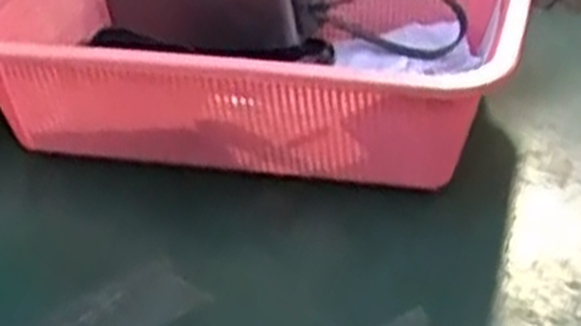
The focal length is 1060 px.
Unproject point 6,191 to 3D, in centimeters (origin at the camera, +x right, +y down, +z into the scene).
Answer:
(-15.0, 1.5, 57.4)

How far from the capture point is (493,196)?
0.57 metres

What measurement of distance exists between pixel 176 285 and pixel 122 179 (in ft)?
0.33

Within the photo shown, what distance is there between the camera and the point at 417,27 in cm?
66.6

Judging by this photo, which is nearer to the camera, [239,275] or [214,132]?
[239,275]

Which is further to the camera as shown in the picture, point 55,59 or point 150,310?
point 55,59

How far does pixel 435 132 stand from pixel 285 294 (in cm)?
10.8

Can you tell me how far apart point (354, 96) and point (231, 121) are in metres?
0.07

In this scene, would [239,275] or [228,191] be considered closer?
[239,275]

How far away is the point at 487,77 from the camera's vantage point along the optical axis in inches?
19.91

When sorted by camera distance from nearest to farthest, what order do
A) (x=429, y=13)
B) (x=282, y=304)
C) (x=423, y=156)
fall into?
(x=282, y=304) < (x=423, y=156) < (x=429, y=13)

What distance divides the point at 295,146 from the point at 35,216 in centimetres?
13.9

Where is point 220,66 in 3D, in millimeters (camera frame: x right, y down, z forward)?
(-33, -46, 509)

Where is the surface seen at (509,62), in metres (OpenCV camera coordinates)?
(0.102, -0.047, 0.487)

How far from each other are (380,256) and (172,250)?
0.10 metres

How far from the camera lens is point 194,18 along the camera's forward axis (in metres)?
0.64

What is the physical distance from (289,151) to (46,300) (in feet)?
0.46

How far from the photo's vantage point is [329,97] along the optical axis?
503 mm

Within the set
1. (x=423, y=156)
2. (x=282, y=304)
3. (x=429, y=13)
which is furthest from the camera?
(x=429, y=13)

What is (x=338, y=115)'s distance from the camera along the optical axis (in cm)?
51.2

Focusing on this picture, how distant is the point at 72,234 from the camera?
539 mm

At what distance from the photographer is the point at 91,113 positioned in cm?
55.7

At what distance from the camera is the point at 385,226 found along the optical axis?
1.740ft
